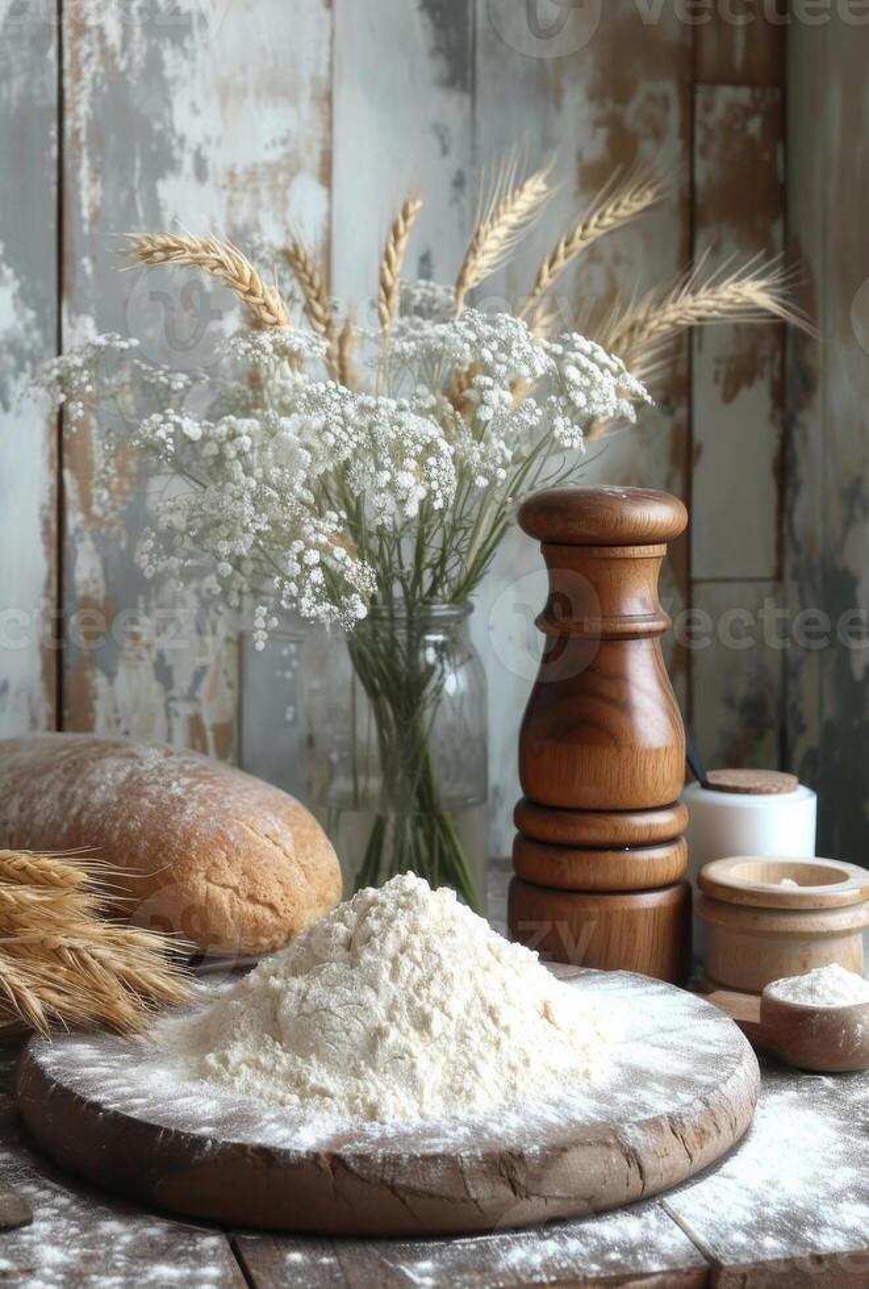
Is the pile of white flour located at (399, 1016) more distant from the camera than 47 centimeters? yes
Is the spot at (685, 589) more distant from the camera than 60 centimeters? yes
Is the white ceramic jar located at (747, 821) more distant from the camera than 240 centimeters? no
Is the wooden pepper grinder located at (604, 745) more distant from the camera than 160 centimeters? no
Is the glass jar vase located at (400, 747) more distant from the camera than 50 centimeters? yes
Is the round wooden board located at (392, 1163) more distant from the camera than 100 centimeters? no
